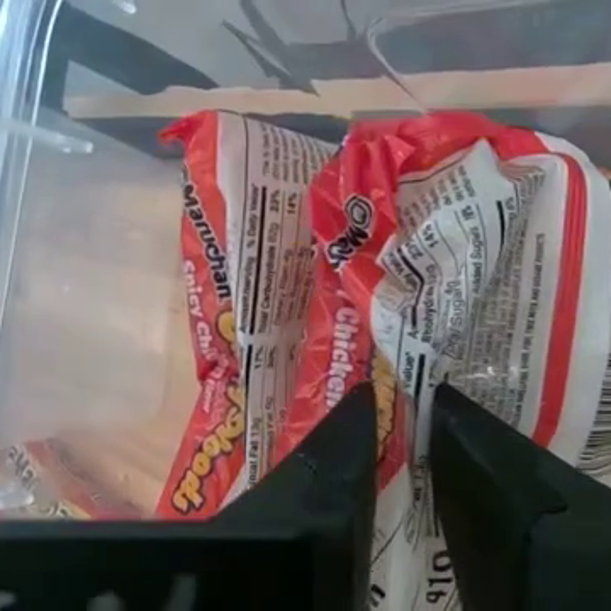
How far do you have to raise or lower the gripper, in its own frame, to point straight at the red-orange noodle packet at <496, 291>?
Up by 21 mm.
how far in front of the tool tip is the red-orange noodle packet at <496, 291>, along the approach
6 mm.
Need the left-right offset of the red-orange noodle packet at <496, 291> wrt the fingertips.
Right by 17 mm.
